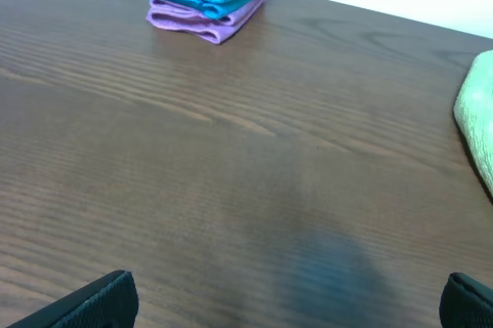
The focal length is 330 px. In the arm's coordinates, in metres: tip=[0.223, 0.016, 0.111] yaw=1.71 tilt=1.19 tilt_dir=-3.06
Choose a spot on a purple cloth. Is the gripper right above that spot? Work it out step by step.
Purple cloth: at (171, 16)
Going straight down, the gripper lands: below the image
Offset right in the image ≈ -0.128 m
Offset up in the image ≈ 0.372 m
Image right, in the arm's axes = (cos(yaw), sin(yaw)) = (cos(1.71), sin(1.71)) = (-0.139, 0.990)
Image up, in the arm's axes = (-sin(yaw), cos(yaw)) = (-0.990, -0.139)
Move = offset right × image right + offset up × image up = -0.128 × (-0.139, 0.990) + 0.372 × (-0.990, -0.139) = (-0.350, -0.178) m
Goal = tip + move = (0.223, 0.016) + (-0.350, -0.178) = (-0.127, -0.162) m
Length of the move = √((-0.350)² + (-0.178)²) = 0.393 m
Lined up (within 0.02 m)? 0.393 ≥ 0.02, so no
